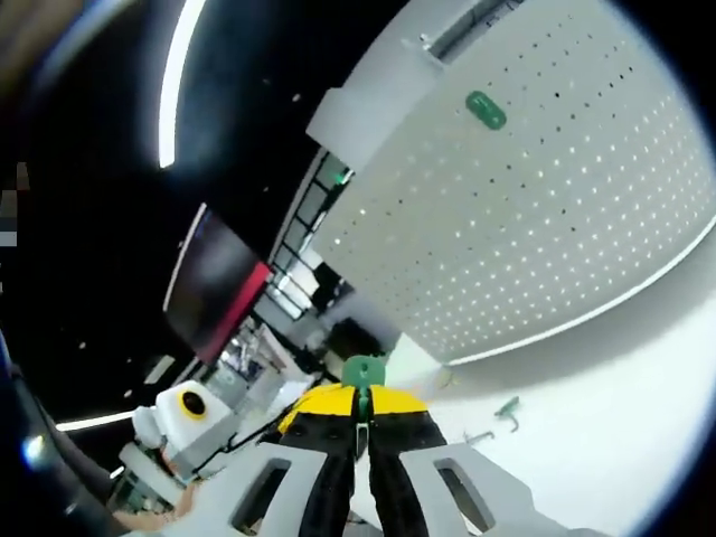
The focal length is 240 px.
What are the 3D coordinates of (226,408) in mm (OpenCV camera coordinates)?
(-120, 116, 160)

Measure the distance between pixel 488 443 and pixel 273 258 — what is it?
598.8 centimetres

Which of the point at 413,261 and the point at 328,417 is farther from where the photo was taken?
the point at 413,261

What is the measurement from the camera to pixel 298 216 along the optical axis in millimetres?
4751

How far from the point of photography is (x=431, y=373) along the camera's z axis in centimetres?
48.0

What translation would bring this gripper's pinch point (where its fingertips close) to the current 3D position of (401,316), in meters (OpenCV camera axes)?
(0.058, 0.015, 0.294)

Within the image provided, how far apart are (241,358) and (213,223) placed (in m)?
4.604

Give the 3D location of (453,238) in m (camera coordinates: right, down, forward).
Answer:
(0.114, -0.048, 0.280)

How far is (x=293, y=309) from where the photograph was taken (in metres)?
5.583

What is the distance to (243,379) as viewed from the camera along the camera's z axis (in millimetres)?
4407

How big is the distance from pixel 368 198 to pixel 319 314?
284.6 cm

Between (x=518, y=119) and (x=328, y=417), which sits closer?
(x=328, y=417)

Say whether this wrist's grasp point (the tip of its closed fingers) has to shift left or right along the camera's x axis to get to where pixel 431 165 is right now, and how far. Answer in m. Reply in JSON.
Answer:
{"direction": "right", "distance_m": 0.065}

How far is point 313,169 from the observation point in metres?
3.759

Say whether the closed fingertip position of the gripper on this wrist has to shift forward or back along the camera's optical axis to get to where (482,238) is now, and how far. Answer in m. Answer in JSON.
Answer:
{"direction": "forward", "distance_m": 0.133}

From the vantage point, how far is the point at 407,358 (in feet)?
1.995

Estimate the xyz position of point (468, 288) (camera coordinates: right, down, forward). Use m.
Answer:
(0.150, 0.016, 0.314)

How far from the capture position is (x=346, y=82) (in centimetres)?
216.9

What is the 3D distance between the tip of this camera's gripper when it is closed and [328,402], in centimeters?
4.7

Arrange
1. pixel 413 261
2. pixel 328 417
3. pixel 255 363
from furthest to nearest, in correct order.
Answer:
pixel 255 363 > pixel 413 261 > pixel 328 417

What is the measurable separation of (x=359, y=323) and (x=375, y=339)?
0.275 metres

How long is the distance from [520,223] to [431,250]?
0.125 meters

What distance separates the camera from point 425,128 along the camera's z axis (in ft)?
0.687

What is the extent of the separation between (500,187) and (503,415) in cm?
30.5

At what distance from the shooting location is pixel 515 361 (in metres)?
0.313

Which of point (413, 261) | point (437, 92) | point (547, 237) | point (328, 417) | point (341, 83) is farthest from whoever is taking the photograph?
point (341, 83)

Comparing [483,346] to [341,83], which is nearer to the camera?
[483,346]
